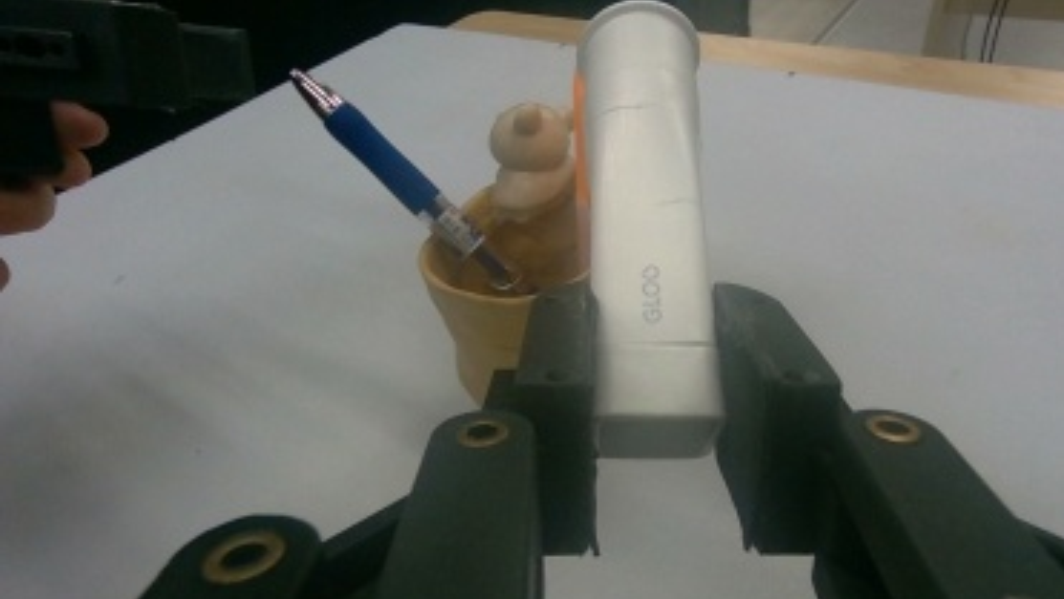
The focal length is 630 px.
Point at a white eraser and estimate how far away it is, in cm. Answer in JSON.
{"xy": [640, 47], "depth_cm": 11.1}
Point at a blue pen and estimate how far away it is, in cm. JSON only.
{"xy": [348, 124], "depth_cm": 18.8}
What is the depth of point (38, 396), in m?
0.288
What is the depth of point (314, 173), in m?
0.416
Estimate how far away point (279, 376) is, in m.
0.280
